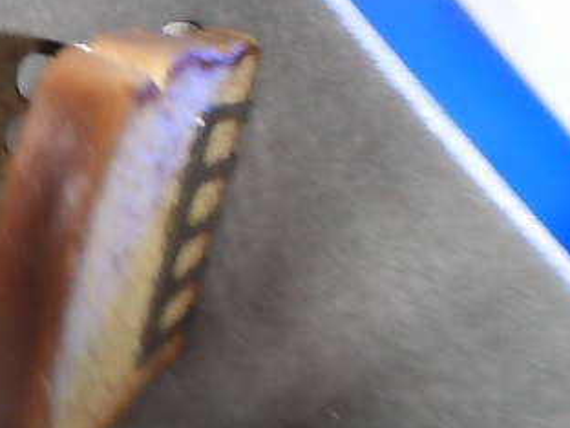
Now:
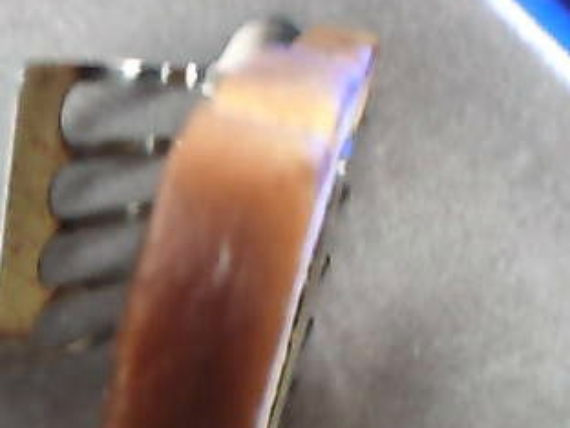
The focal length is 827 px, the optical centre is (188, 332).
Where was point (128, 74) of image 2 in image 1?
hidden
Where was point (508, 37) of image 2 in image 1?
[356, 46]
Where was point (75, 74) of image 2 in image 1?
[32, 45]
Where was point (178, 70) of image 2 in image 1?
hidden
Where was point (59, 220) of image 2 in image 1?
hidden
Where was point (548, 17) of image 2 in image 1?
[386, 33]
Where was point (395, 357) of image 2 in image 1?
[268, 293]
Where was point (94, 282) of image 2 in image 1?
hidden
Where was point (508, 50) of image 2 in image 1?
[356, 56]
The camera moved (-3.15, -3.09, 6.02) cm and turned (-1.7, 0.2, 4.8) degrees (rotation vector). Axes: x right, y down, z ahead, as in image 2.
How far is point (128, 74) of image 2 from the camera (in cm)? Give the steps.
Match in image 1: hidden, so can't triangulate
Estimated depth ≈ 22.9 cm
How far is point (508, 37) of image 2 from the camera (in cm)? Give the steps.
Match in image 1: (356, 46)
Lens distortion: small
Corrected for the turn = (356, 46) rotated by (1.7, -0.2, -4.8) degrees = (329, 5)
Parallax in x = 329 - 508 = -179 px
Pixels from centre = 329 - 188 = 141 px
Depth = (focal length · move right - pixels from centre · move ahead) / parallax = (827 · (-3.15) - 141 · 6.02) / (-179) = (-2605.05 - 848.82) / (-179) = -3453.87 / (-179) = 19.3 cm
